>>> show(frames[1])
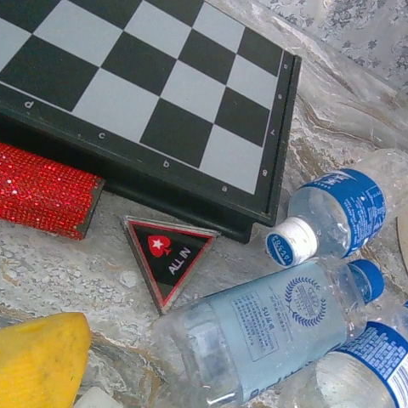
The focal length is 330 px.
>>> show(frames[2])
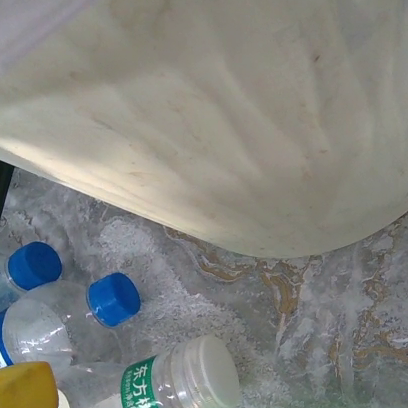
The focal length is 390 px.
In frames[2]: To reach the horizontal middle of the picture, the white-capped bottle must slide right.
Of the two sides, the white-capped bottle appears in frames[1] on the right.
